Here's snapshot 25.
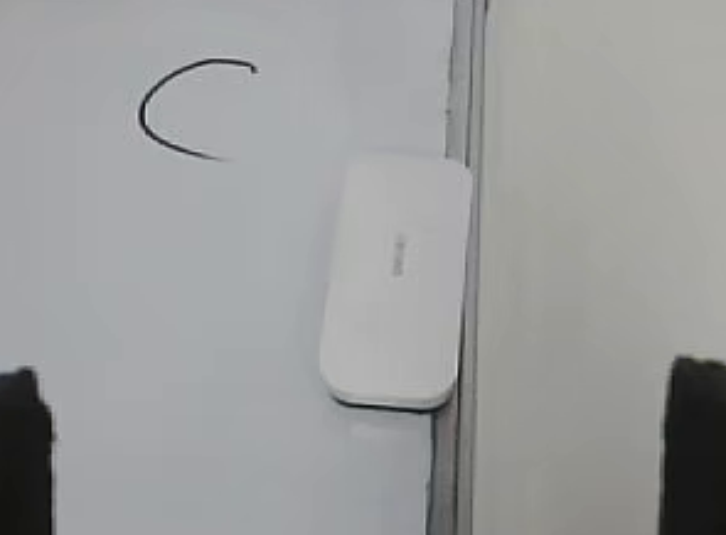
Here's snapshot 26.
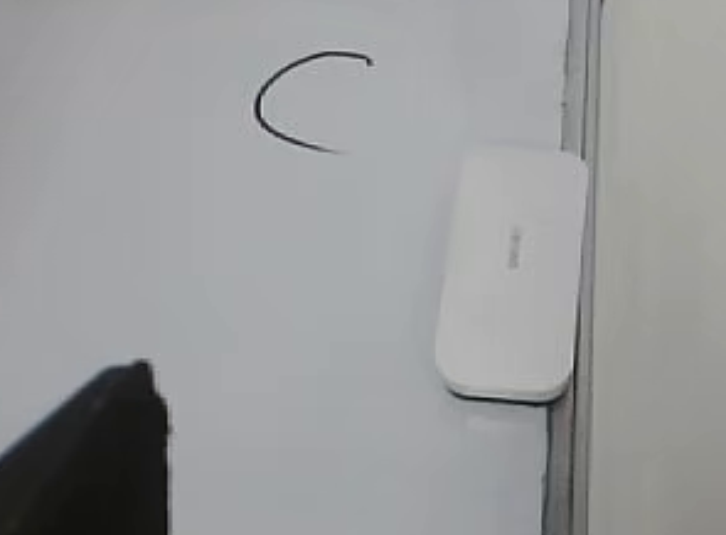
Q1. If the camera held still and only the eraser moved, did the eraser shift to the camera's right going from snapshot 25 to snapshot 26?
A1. Yes.

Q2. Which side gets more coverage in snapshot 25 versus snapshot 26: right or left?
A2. Right.

